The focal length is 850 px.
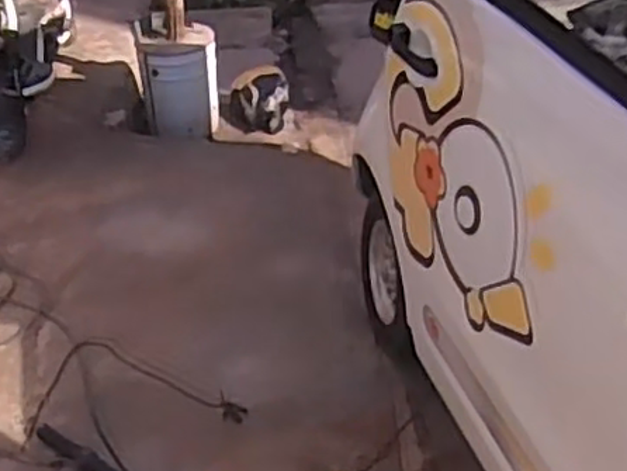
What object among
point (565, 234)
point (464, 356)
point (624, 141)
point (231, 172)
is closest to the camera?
point (624, 141)

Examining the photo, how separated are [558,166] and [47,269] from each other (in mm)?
1436

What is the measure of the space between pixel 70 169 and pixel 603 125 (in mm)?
1917

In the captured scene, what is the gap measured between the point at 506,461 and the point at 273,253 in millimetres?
1092

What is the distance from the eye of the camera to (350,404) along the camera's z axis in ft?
6.709

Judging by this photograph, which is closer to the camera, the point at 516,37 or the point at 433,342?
the point at 516,37

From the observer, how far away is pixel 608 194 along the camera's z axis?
109.3 centimetres

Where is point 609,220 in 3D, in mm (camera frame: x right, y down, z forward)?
(350, -17, 1094)

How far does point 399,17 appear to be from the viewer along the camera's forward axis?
1574 millimetres

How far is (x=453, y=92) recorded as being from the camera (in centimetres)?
140.9

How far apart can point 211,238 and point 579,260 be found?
139.0 centimetres

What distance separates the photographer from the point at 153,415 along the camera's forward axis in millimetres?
1820

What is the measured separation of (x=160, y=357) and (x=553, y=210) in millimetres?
1094

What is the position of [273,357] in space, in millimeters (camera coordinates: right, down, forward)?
(-101, 303, 2091)

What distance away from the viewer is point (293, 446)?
1860mm

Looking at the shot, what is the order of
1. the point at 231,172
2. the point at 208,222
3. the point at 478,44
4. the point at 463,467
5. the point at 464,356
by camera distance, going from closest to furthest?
the point at 478,44
the point at 464,356
the point at 463,467
the point at 208,222
the point at 231,172

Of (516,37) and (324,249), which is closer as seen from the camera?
(516,37)

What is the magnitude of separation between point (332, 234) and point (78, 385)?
0.992 m

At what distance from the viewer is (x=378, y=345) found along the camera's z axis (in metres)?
2.255

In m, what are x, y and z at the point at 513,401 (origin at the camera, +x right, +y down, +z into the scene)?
(0.301, 0.256, 1.353)

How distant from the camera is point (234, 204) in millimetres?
2560

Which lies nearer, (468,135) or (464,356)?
(468,135)

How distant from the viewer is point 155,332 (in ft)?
6.742
